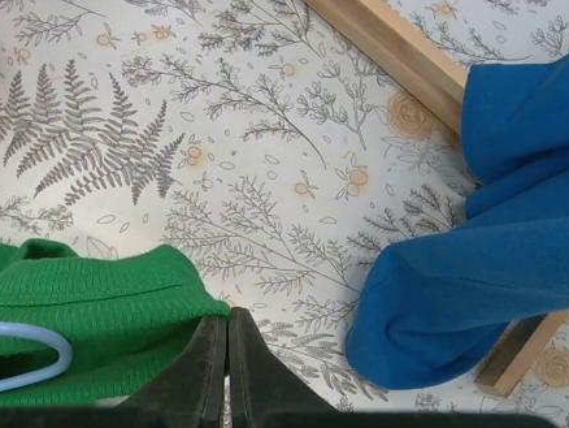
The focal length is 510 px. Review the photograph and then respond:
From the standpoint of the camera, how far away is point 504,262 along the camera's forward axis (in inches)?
9.25

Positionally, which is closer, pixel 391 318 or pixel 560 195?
pixel 560 195

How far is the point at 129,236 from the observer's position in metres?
0.33

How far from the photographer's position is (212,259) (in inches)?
13.38

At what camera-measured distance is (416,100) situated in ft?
1.29

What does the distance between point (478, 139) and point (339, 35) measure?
0.13m

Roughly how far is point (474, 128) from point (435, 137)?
48mm

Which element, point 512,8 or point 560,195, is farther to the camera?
point 512,8

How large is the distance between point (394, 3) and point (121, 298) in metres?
0.35

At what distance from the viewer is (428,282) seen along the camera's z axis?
293mm

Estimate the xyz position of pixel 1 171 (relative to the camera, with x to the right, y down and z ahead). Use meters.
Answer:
(-0.190, -0.029, 0.329)

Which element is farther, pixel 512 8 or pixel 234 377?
pixel 512 8

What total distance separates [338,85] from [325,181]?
0.07m

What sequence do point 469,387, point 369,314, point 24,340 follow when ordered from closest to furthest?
point 24,340
point 369,314
point 469,387

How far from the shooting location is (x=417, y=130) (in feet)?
1.27

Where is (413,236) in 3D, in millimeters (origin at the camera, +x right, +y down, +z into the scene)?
(90, 16, 368)

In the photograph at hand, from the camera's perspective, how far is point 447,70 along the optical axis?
1.157 ft

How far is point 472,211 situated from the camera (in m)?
0.35

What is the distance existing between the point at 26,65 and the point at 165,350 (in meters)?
0.29

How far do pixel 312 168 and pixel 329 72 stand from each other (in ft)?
0.25

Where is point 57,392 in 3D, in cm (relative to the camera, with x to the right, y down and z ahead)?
(-6.6, 5.2, 14.0)

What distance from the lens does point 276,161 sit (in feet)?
1.19

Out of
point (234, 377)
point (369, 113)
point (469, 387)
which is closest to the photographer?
point (234, 377)
